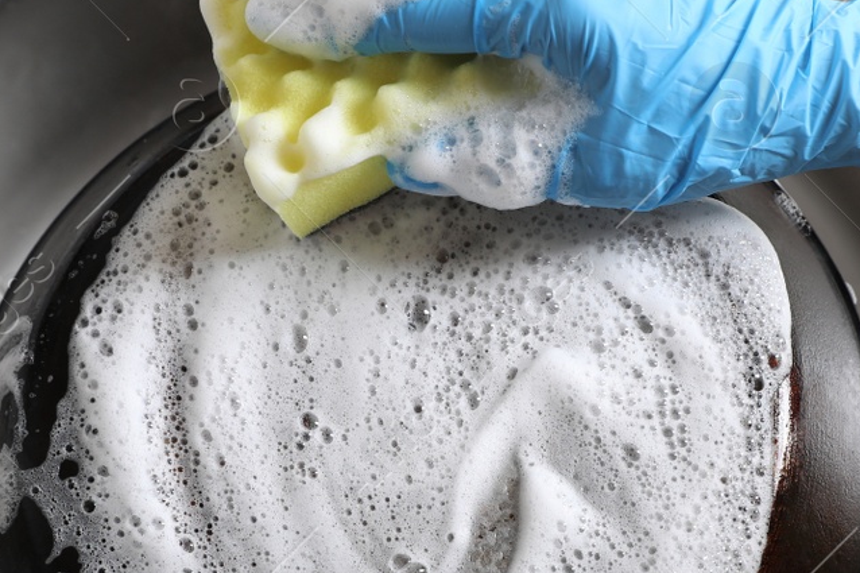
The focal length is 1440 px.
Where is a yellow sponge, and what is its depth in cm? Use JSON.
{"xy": [336, 111], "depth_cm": 39.4}
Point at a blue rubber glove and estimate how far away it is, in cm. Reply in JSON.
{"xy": [729, 64], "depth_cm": 41.0}
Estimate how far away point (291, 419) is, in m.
0.41
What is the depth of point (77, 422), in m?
0.41
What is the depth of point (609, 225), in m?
0.42
